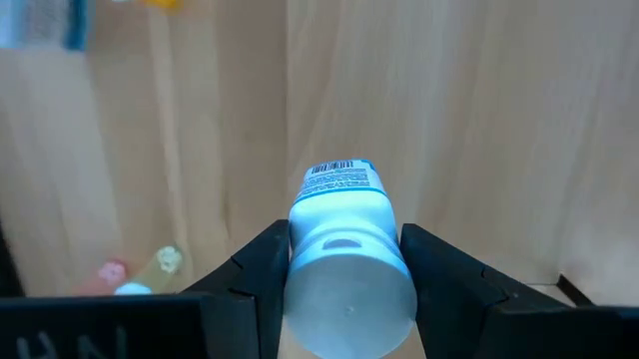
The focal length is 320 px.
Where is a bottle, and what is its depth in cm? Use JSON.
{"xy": [349, 290], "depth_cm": 8.7}
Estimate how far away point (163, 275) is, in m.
0.26
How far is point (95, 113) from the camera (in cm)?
24.1
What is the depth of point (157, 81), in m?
0.23
